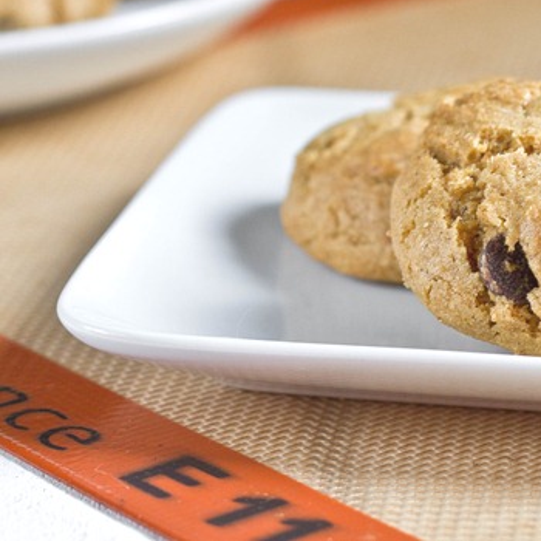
What's the end-to-end length of the chocolate chip @ (506, 271)? I need it in cm. about 1.0 centimeters
